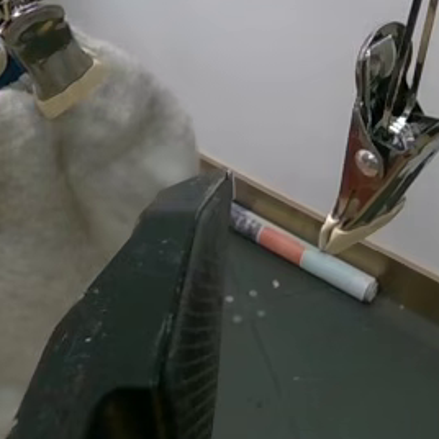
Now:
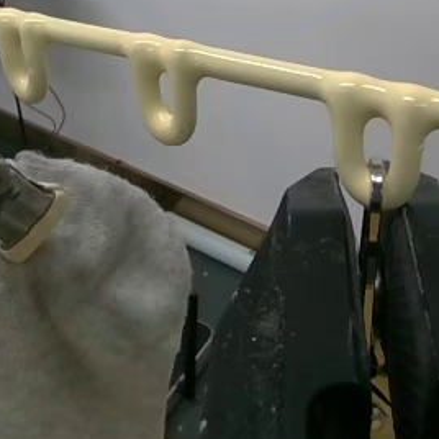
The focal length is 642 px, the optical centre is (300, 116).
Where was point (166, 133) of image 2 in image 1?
moved
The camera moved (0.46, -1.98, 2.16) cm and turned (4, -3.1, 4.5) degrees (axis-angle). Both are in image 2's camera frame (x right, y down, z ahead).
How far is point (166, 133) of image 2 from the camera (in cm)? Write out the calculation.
Same point in image 1: it moved, so can't triangulate
Estimated depth ≈ 10.5 cm
